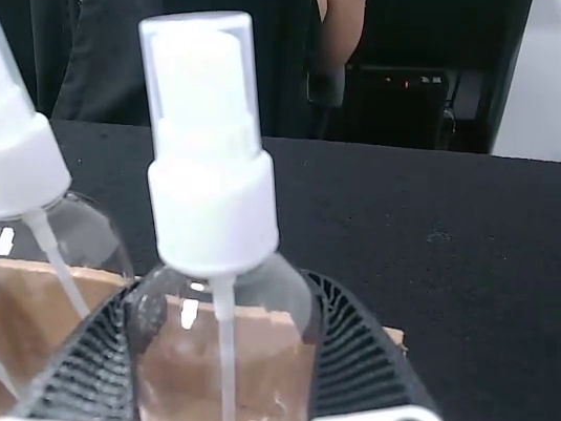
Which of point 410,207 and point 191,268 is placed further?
point 410,207

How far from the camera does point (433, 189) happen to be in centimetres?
29.1

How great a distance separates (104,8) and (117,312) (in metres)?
0.431

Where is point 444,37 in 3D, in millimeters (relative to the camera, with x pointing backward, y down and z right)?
(-1614, -574, 540)

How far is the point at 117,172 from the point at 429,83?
151.6 cm

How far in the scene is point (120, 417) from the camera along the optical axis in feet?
0.271

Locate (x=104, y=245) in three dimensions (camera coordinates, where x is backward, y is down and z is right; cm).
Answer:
(-12.5, 0.9, -4.7)

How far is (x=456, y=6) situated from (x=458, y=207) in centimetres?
149.2

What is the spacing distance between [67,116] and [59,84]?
54 mm

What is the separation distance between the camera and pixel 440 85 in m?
1.674

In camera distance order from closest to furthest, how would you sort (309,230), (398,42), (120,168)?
(309,230) → (120,168) → (398,42)

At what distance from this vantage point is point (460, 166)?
30.9cm

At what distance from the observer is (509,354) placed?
0.195 metres

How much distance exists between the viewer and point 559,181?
0.951 ft

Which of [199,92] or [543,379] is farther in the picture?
[543,379]

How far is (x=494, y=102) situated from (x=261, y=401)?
1.814 m

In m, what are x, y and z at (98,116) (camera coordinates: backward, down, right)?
(-0.472, -0.095, -0.184)

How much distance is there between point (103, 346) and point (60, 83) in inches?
18.89

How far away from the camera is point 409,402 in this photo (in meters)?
0.084

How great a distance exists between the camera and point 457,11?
155.2cm

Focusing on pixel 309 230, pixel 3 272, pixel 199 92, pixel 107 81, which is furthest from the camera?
pixel 107 81

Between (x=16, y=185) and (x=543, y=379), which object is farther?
(x=543, y=379)

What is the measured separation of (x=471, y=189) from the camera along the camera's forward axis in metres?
0.288
